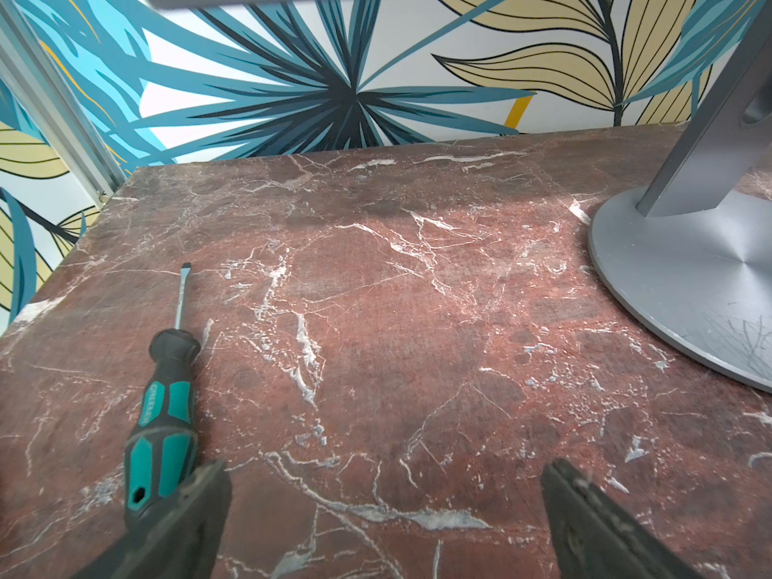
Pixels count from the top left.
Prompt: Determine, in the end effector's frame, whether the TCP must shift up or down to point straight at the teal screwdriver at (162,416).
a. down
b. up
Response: a

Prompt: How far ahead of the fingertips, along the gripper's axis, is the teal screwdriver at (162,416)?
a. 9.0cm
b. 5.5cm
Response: b

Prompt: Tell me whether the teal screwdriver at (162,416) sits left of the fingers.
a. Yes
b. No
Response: a

